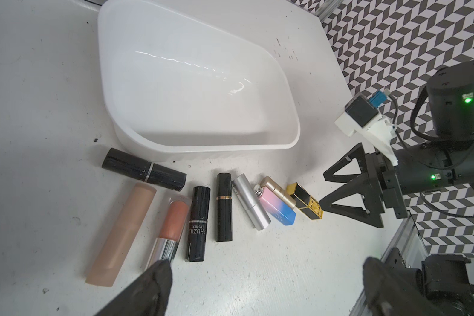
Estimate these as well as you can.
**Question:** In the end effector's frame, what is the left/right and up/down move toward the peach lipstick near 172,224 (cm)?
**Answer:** 9.0 to the left; 7.5 down

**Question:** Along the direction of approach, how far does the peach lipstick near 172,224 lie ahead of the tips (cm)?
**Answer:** 9.4

